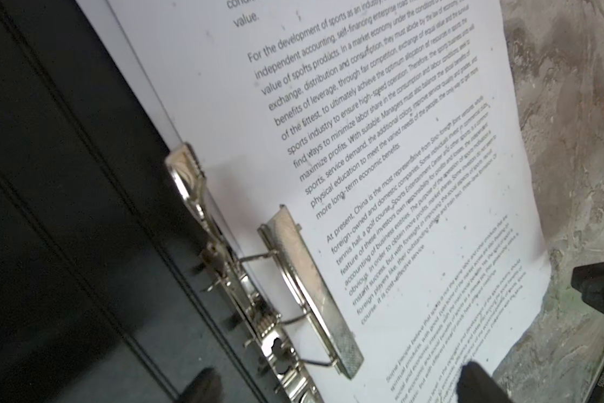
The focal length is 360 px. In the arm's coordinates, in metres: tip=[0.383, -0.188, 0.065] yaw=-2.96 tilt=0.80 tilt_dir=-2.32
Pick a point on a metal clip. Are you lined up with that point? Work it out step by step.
Metal clip: at (308, 292)
Where the gripper would land if lowered straight down: (250, 326)
Gap right in the image ≈ 0.018 m
Gap up in the image ≈ 0.010 m
Image right, in the arm's axes = (cos(yaw), sin(yaw)) = (cos(-2.96), sin(-2.96)) = (-0.984, -0.181)
Image up, in the arm's axes = (-sin(yaw), cos(yaw)) = (0.181, -0.984)
Move = gap right * image right + gap up * image up = 0.018 * (-0.984, -0.181) + 0.010 * (0.181, -0.984) = (-0.016, -0.013) m
New position = tip + move = (0.383, -0.188) + (-0.016, -0.013) = (0.367, -0.201) m
Length of the move = sqrt((-0.016)^2 + (-0.013)^2) = 0.021 m
Lined up (within 0.02 m)? 0.021 >= 0.02, so no
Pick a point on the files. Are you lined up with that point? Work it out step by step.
Files: at (337, 11)
Where the gripper would land if lowered straight down: (250, 326)
Gap right in the image ≈ 0.037 m
Gap up in the image ≈ 0.111 m
Image right, in the arm's axes = (cos(yaw), sin(yaw)) = (cos(-2.96), sin(-2.96)) = (-0.984, -0.181)
Image up, in the arm's axes = (-sin(yaw), cos(yaw)) = (0.181, -0.984)
Move = gap right * image right + gap up * image up = 0.037 * (-0.984, -0.181) + 0.111 * (0.181, -0.984) = (-0.016, -0.116) m
New position = tip + move = (0.383, -0.188) + (-0.016, -0.116) = (0.367, -0.304) m
Length of the move = sqrt((-0.016)^2 + (-0.116)^2) = 0.117 m
Lined up (within 0.02 m)? 0.117 >= 0.02, so no
